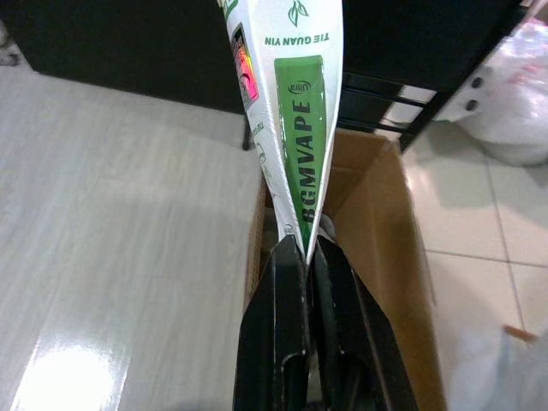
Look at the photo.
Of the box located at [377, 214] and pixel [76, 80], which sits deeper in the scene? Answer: Pixel [76, 80].
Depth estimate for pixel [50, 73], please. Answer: 915 millimeters.
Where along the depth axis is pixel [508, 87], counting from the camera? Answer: 857 millimeters.
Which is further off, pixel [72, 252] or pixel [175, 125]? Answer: Pixel [175, 125].
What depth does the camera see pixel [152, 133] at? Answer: 907 millimeters.
